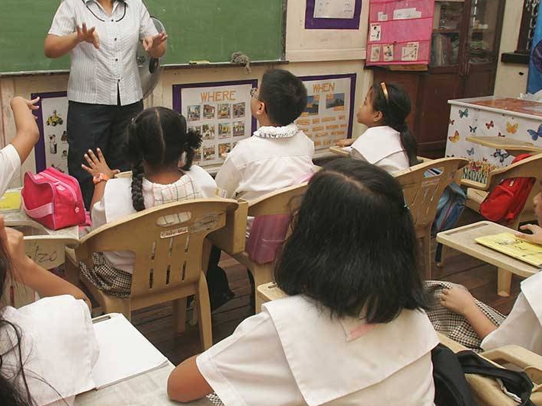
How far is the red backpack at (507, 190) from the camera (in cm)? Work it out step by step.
Endpoints: (531, 155), (483, 218)
True size ≈ 33.7 cm
Apparent size = √((531 − 483)² + (218 − 155)²) = 79 px
Focal length ≈ 570 px
Distance = focal length × true size / apparent size = 570 × 33.7 / 79 = 243.2 cm
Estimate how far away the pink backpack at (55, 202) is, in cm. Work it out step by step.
Endpoints: (21, 197), (82, 197)
True size ≈ 20.0 cm
Apparent size = 82 − 21 = 61 px
Distance = focal length × true size / apparent size = 570 × 20.0 / 61 = 186.9 cm
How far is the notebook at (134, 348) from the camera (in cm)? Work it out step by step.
Endpoints: (113, 313), (113, 384)
True size ≈ 13.8 cm
Apparent size = 384 − 313 = 71 px
Distance = focal length × true size / apparent size = 570 × 13.8 / 71 = 110.8 cm
